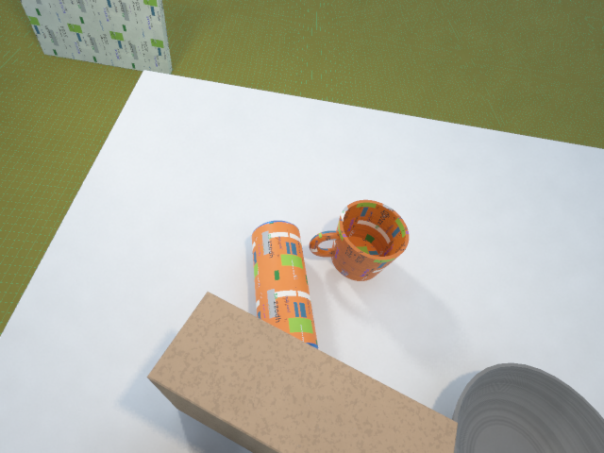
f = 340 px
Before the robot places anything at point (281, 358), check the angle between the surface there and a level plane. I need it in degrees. 0 deg
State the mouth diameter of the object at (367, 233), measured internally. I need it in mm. 69 millimeters
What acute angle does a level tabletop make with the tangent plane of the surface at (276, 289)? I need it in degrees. 20 deg
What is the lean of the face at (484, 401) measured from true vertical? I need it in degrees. 47 deg
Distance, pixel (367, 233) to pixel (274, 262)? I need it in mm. 141 millimeters
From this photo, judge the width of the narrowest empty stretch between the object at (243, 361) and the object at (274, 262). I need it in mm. 6 millimeters
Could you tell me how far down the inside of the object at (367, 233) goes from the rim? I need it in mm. 59 millimeters
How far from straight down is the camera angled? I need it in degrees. 36 deg
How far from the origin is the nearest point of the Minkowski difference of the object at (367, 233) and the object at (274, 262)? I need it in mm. 8 millimeters
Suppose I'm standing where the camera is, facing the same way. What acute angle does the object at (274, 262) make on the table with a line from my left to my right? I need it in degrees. 82 deg
